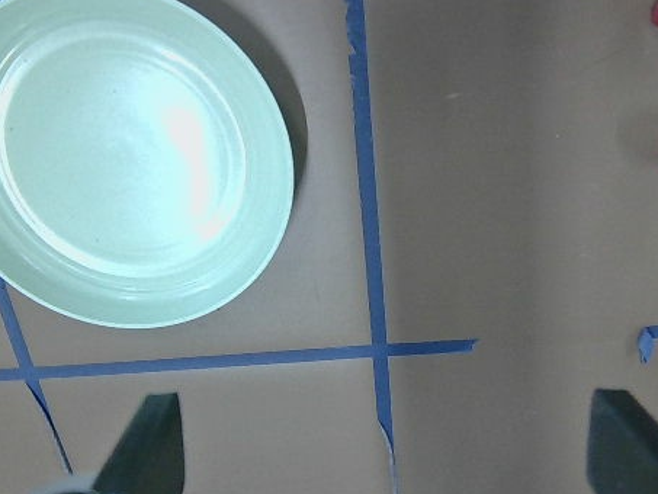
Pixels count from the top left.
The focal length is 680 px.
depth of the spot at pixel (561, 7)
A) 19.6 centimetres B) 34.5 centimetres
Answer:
B)
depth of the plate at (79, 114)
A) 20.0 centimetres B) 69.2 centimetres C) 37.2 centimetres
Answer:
C)
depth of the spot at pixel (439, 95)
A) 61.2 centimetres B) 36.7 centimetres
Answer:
B)
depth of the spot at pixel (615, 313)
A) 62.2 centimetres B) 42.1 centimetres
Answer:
B)
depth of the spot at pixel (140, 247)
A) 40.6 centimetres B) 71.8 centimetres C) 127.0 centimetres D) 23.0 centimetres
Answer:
A)
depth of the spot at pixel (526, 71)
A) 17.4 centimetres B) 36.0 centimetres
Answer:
B)
